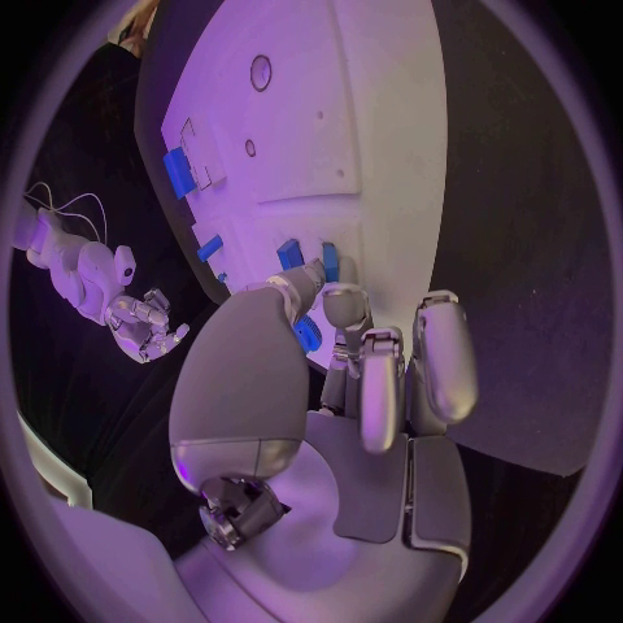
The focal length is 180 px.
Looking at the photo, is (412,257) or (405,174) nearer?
(405,174)

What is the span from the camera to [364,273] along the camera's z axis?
0.133m

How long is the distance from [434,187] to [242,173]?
160 millimetres

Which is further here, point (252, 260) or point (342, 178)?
point (252, 260)

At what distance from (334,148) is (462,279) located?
10.7 centimetres

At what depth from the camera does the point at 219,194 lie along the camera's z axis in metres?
0.183

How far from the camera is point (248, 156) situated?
0.411ft

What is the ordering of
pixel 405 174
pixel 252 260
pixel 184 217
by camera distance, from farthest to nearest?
pixel 184 217 > pixel 252 260 > pixel 405 174

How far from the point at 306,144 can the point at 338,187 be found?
0.031 m

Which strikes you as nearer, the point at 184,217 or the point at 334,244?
the point at 334,244

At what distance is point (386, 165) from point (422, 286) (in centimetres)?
6.9

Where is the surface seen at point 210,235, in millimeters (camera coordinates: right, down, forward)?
(-163, -96, 243)

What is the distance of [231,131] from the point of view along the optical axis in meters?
0.117

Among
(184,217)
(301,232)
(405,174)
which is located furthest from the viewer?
(184,217)

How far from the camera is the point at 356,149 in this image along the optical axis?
0.273 ft

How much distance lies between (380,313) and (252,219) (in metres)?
0.152

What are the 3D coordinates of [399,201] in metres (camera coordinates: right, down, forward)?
(0.050, -0.051, 0.089)

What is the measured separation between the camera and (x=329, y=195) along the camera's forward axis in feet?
0.366

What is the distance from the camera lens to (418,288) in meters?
0.112

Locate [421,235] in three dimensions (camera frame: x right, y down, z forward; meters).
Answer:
(0.066, -0.037, 0.092)

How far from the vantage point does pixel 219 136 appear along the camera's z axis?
127 mm

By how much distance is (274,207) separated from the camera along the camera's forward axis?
0.482ft

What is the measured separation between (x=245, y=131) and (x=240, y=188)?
53 millimetres
